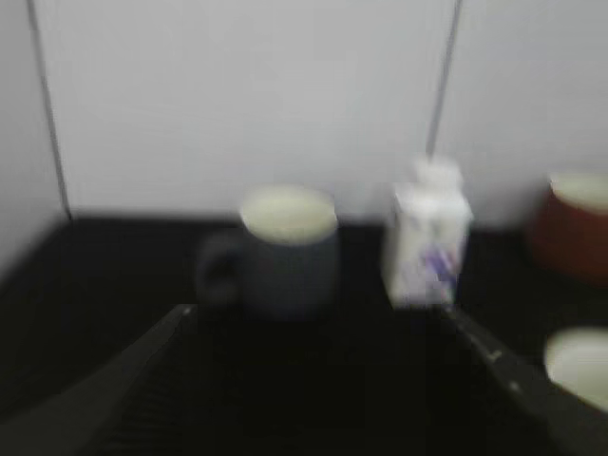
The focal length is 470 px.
Question: Determine the distance from the spot at [331, 101] to the black tabletop at [105, 275].
A) 5.2 inches B) 22.9 inches C) 10.9 inches
Answer: C

Question: What's the z-distance of the spot at [297, 32] from the camera?
A) 27.1 inches B) 12.0 inches C) 18.1 inches
Answer: C

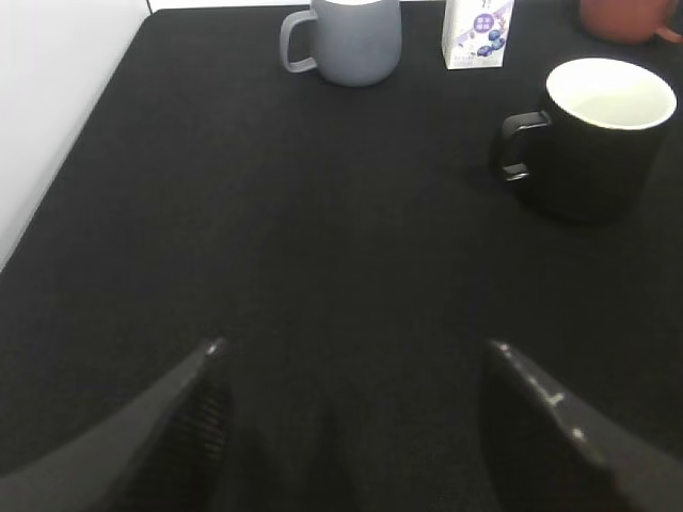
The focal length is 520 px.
Question: Determine the distance from the red mug at [630, 18] to the spot at [169, 166].
A) 4.4 inches B) 18.7 inches C) 9.1 inches
Answer: B

Question: What's the z-distance of the red mug at [630, 18] from the camera?
A) 21.0 inches B) 44.2 inches
Answer: A

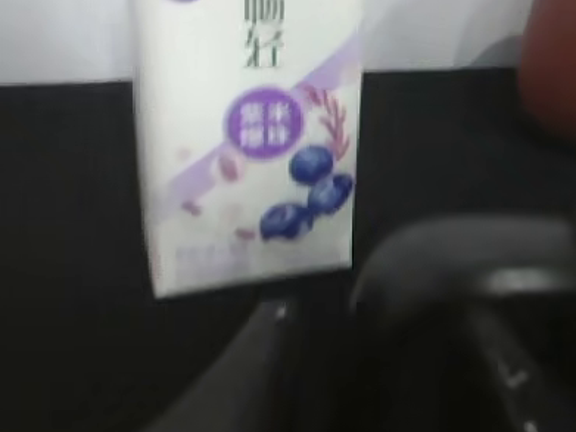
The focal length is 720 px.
Question: Determine the distance from the spot at [120, 136] to the white blueberry-printed carton at [246, 68].
A) 4.5 inches B) 2.2 inches
Answer: A

Question: What's the z-distance of the white blueberry-printed carton at [246, 68] from the camera?
A) 3.0 inches B) 2.0 inches C) 4.5 inches D) 6.6 inches
Answer: D

